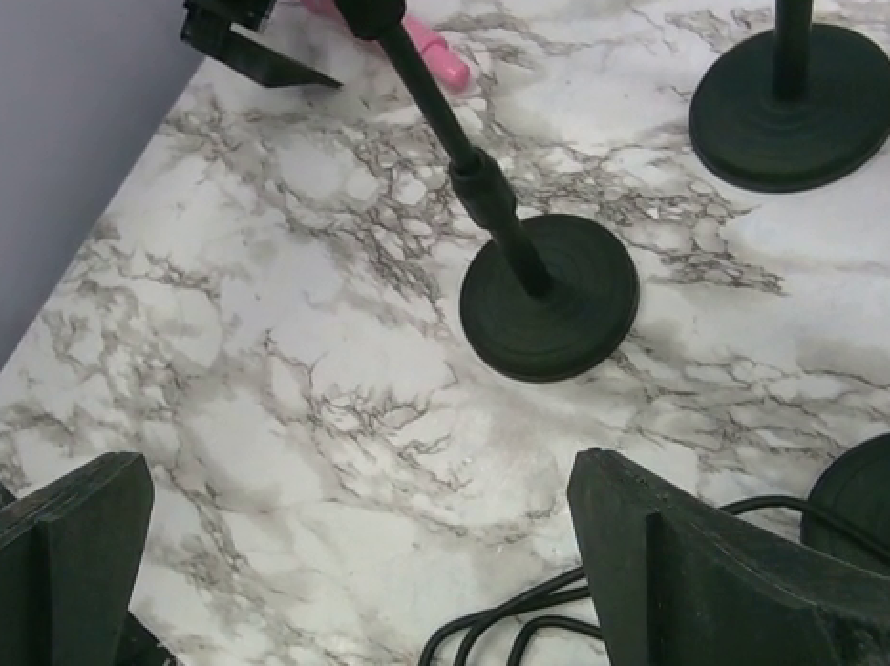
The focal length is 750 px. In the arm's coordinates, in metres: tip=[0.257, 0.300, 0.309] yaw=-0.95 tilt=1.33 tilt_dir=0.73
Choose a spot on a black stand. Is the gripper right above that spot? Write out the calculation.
Black stand: pixel (793, 109)
Where the gripper would land: (609, 622)
Offset right in the picture ~ 0.145 m
Offset up in the picture ~ 0.269 m
Picture right, in the arm's axes = (cos(yaw), sin(yaw)) = (cos(-0.95), sin(-0.95)) = (0.582, -0.813)
Picture up, in the arm's axes = (-sin(yaw), cos(yaw)) = (0.813, 0.582)
Move = offset right * picture right + offset up * picture up = 0.145 * (0.582, -0.813) + 0.269 * (0.813, 0.582) = (0.303, 0.039) m
Goal = tip + move = (0.257, 0.300) + (0.303, 0.039) = (0.560, 0.339) m
Distance to move = sqrt(0.303**2 + 0.039**2) = 0.305 m
Lined up (within 0.02 m)? 0.305 >= 0.02, so no
